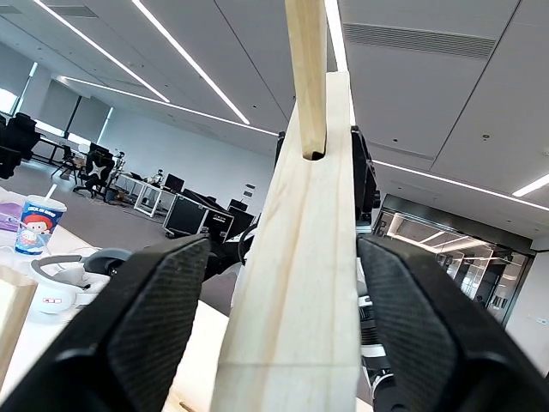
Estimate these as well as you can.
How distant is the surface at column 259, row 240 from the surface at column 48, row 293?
I'd say 599 mm.

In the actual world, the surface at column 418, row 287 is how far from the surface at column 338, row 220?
I'd say 40 mm.

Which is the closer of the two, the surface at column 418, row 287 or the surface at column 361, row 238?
The closer one is the surface at column 418, row 287.

